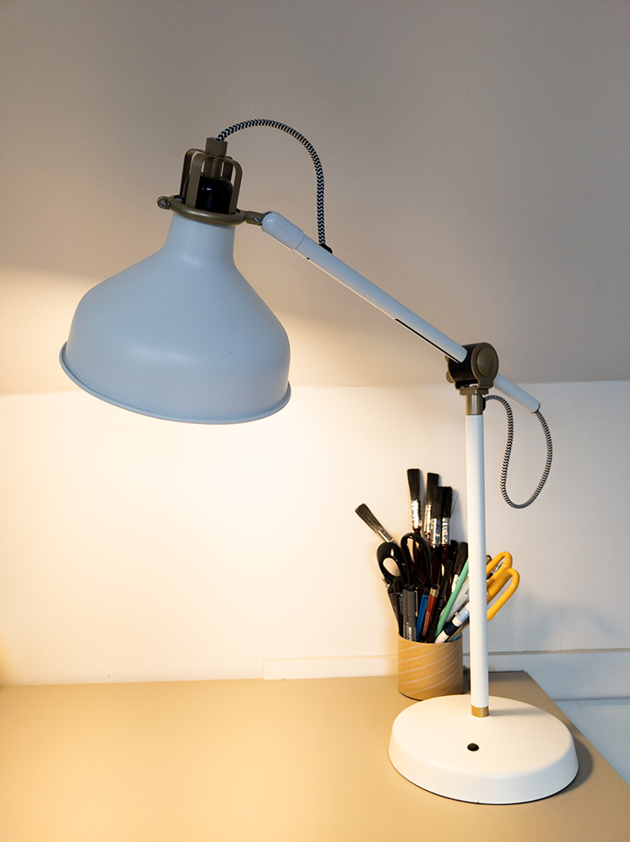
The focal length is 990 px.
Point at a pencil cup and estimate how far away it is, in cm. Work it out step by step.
Location: (429, 668)
Opposite edges: (398, 669), (462, 667)
Apparent size = √((462 - 398)² + (669 - 667)²) = 64 px
True size ≈ 6.1 cm
Depth = focal length · true size / apparent size = 990 · 6.1 / 64 = 94.4 cm
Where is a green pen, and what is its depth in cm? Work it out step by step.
Location: (452, 598)
Opposite edges: (435, 636), (467, 559)
Apparent size = √((467 - 435)² + (636 - 559)²) = 83 px
True size ≈ 8.0 cm
Depth = focal length · true size / apparent size = 990 · 8.0 / 83 = 95.4 cm
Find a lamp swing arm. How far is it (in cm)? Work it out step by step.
Location: (378, 299)
Opposite edges: (262, 218), (538, 407)
Apparent size = √((538 - 262)² + (407 - 218)²) = 335 px
True size ≈ 25.3 cm
Depth = focal length · true size / apparent size = 990 · 25.3 / 335 = 74.8 cm
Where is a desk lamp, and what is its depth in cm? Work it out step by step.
Location: (242, 378)
Opposite edges: (161, 196), (550, 792)
Apparent size = √((550 - 161)² + (792 - 196)²) = 712 px
True size ≈ 46.4 cm
Depth = focal length · true size / apparent size = 990 · 46.4 / 712 = 64.5 cm
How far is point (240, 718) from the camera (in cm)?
92.3
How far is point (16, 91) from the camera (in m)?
0.816
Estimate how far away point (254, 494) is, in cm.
103.3
